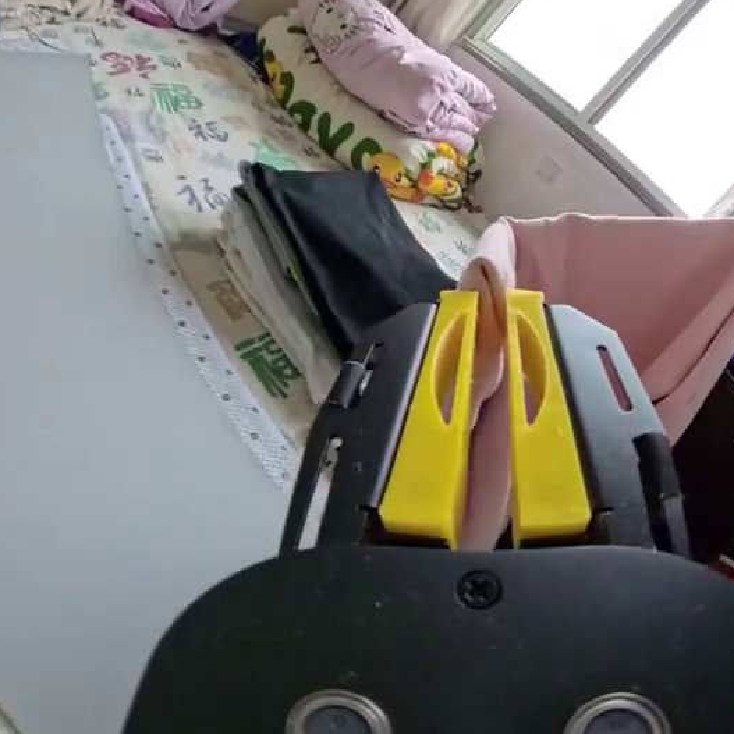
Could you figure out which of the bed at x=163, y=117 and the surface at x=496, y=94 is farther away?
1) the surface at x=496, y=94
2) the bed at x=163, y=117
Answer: 1) the surface at x=496, y=94
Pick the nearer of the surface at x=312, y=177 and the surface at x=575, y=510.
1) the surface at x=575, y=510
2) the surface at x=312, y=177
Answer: 1) the surface at x=575, y=510
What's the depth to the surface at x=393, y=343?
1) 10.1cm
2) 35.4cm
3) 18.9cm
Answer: 1) 10.1cm
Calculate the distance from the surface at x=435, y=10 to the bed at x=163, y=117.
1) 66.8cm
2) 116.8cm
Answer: 2) 116.8cm
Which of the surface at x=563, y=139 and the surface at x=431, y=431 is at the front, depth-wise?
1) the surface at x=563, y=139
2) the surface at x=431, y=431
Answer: 2) the surface at x=431, y=431
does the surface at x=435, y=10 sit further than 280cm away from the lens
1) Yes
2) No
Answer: 2) No
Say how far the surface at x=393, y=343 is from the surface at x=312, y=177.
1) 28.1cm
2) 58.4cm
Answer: 2) 58.4cm
